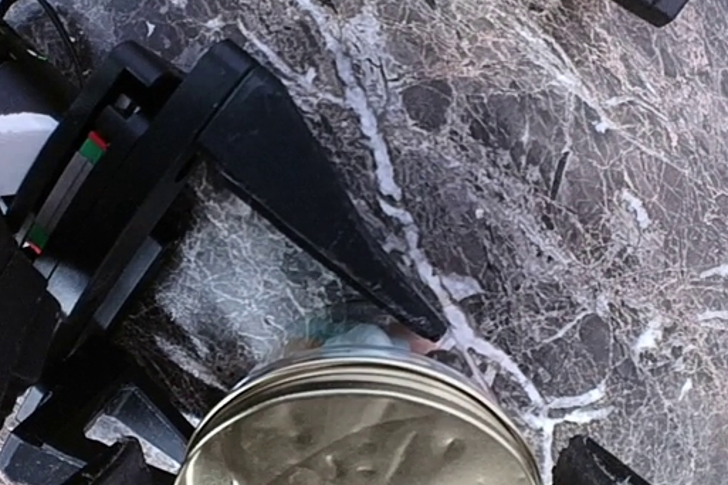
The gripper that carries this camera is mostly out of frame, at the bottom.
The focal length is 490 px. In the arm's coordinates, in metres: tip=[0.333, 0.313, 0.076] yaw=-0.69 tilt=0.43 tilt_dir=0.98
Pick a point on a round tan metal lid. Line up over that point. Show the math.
Round tan metal lid: at (344, 475)
Going straight down, the gripper lands at: (352, 472)
Offset right in the picture: about -0.001 m
Offset up in the picture: about 0.004 m
Picture right, in the arm's axes = (cos(yaw), sin(yaw)) = (cos(-0.69), sin(-0.69)) = (0.771, -0.637)
Picture up, in the arm's axes = (-sin(yaw), cos(yaw)) = (0.637, 0.771)
Move = offset right * picture right + offset up * picture up = -0.001 * (0.771, -0.637) + 0.004 * (0.637, 0.771) = (0.002, 0.004) m
Target = tip + move = (0.333, 0.313) + (0.002, 0.004) = (0.335, 0.317) m
Length of the move = sqrt(0.002^2 + 0.004^2) = 0.004 m
Lined up to begin with (within 0.02 m)? 0.004 < 0.02, so yes
